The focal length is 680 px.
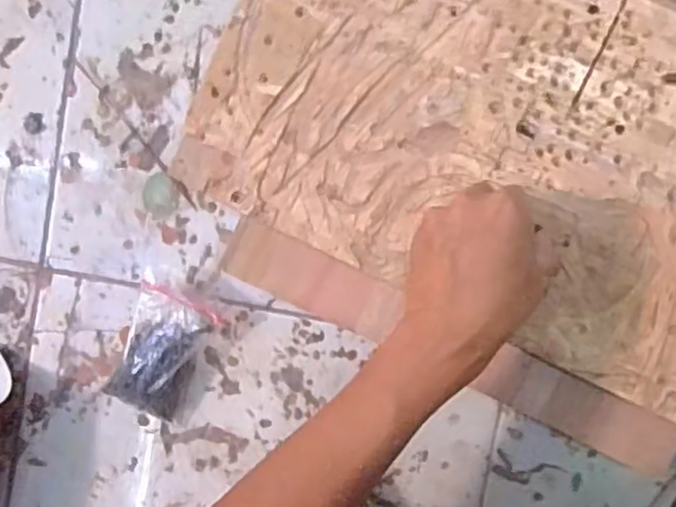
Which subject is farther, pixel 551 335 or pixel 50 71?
pixel 50 71

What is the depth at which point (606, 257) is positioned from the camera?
49.0 centimetres

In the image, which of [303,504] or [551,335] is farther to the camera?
[551,335]

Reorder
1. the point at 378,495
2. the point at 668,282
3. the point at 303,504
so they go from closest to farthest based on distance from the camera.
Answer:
the point at 303,504 < the point at 668,282 < the point at 378,495

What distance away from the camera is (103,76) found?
1.879ft

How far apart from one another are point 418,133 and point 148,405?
30.3cm

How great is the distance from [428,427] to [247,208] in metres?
0.23

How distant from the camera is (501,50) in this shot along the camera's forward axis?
0.49m

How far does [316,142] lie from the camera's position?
1.649 feet

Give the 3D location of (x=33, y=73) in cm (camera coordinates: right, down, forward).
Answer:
(-25.4, -14.7, 57.4)

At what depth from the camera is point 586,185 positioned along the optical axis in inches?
19.37

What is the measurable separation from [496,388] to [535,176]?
159mm

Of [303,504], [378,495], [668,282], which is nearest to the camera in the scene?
[303,504]

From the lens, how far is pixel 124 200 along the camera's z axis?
22.38 inches

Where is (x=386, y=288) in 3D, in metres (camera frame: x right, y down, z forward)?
(0.035, 0.028, 0.506)

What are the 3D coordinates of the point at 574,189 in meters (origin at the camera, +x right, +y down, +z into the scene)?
(0.167, -0.042, 0.493)

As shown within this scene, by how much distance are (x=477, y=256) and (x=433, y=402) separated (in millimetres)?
90

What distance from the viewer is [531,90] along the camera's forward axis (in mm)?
496

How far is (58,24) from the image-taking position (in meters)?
0.58

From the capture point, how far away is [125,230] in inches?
22.29

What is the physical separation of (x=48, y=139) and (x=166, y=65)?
0.12 m

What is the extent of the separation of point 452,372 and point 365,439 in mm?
63

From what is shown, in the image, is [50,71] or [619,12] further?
[50,71]
